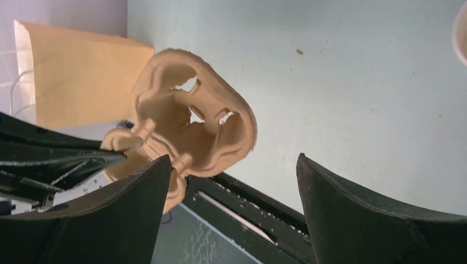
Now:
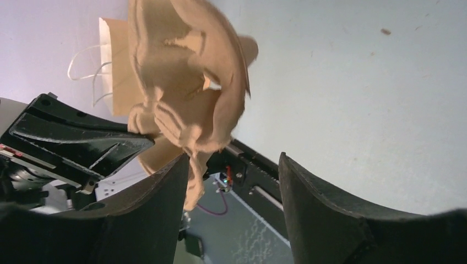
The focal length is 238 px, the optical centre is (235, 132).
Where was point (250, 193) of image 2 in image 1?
[194, 198]
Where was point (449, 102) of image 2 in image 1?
[346, 109]
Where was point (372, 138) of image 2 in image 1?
[295, 140]
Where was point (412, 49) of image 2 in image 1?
[319, 67]
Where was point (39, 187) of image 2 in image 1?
moved
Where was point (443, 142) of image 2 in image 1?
[344, 140]
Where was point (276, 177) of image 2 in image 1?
[218, 181]
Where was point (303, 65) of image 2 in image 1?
[236, 77]
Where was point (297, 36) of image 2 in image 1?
[230, 50]
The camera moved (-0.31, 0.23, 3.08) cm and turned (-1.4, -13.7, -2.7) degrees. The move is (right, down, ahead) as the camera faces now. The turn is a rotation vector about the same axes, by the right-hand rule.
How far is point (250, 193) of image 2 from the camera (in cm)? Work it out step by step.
Match in image 1: (194, 198)
Lens distortion: small
Without the rotation = (194, 198) rotated by (1.4, 13.7, 2.7) degrees = (249, 190)
Disparity in y = 190 - 193 = -3 px, too small to triangulate
Depth ~ 61.0 cm
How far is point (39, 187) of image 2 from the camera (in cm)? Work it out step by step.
Match in image 1: it moved, so can't triangulate
Depth ~ 30.3 cm
